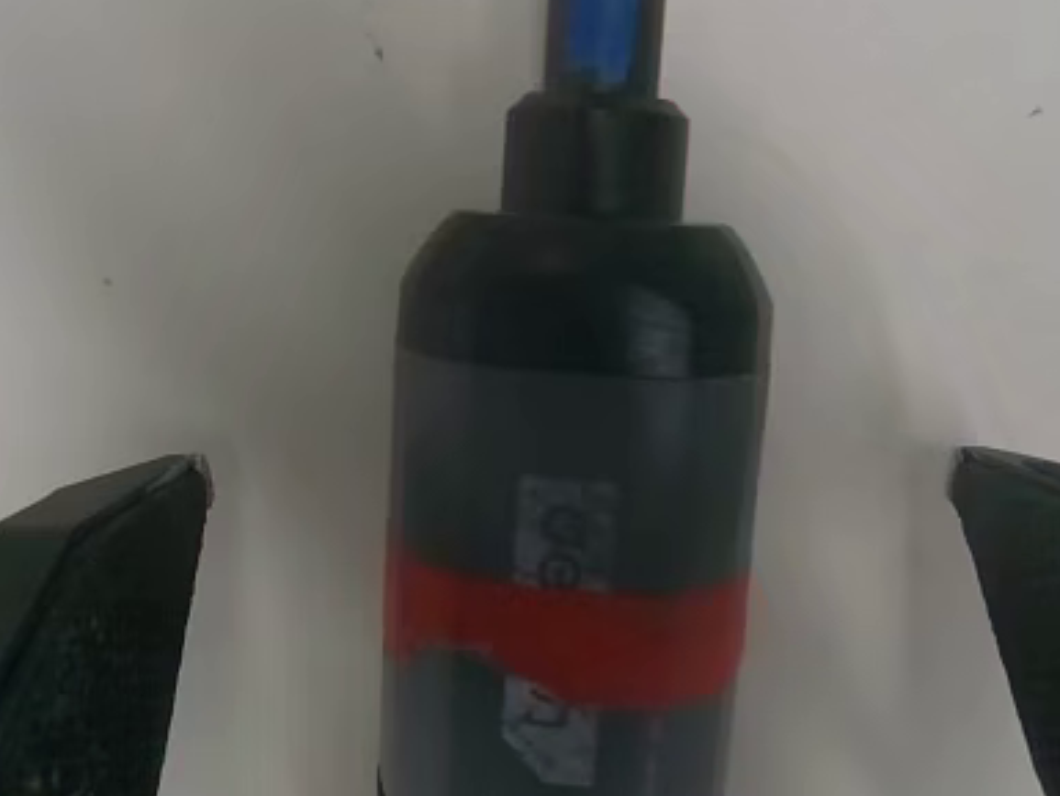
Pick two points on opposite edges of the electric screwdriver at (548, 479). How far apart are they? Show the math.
Physical span ≈ 3.0 cm
Edge pixels: (394, 472), (754, 489)
Span in pixels = √((754 − 394)² + (489 − 472)²) = 360 px
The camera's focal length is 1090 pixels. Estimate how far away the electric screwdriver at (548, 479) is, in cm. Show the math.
Depth = focal length × physical span / span in pixels = 1090 × 3.0 / 360 = 9.1 cm
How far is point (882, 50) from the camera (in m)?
0.10
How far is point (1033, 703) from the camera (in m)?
0.09
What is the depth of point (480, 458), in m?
0.09
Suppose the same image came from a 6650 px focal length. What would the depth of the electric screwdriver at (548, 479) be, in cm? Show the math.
Depth = focal length × physical span / span in pixels = 6650 × 3.0 / 360 = 55.4 cm
